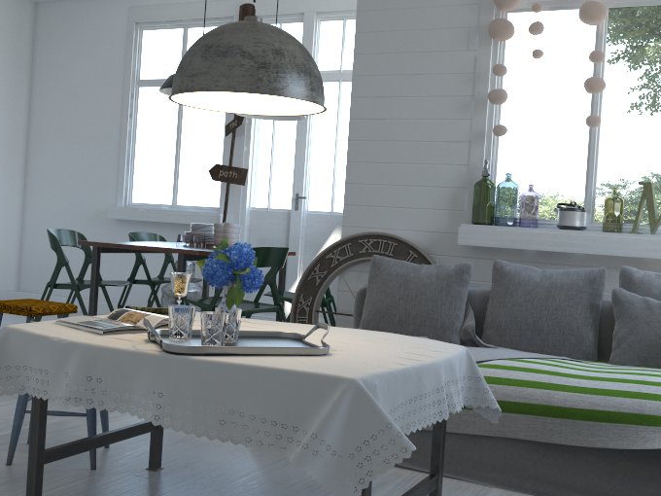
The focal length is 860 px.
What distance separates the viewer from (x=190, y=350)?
8.87ft

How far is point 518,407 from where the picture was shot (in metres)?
4.00

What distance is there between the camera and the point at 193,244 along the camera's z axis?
35.6m

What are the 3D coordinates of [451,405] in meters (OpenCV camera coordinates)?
(0.44, 0.57, 3.15)

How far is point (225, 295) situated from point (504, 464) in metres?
1.66

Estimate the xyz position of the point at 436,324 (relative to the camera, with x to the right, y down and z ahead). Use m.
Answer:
(0.60, 0.43, 4.95)

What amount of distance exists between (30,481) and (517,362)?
2.36 meters

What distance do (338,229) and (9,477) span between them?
17.4 feet

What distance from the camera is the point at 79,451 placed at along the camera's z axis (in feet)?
11.1

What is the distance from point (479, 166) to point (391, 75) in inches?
34.8

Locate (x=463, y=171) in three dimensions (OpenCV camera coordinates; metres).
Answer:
(0.85, -0.49, 5.60)

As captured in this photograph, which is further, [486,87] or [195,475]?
[486,87]

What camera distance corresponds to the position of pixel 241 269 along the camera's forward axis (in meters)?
3.19

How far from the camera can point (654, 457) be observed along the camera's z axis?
12.4 ft

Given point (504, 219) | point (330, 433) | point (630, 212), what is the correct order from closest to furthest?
point (330, 433), point (630, 212), point (504, 219)

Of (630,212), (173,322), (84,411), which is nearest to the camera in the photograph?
(173,322)

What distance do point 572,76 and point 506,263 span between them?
1.28 meters

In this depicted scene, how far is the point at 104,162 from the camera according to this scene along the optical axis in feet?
32.0

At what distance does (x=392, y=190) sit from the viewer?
5.80m

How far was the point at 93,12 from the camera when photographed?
32.2 ft

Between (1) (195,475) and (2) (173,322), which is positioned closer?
(2) (173,322)

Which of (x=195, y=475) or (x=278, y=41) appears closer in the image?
(x=278, y=41)

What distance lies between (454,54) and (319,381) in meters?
3.60
